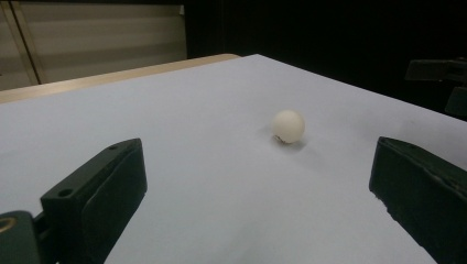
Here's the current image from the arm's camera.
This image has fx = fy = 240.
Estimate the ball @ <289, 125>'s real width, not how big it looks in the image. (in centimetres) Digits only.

3.8

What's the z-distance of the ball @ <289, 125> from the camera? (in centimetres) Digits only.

27.3

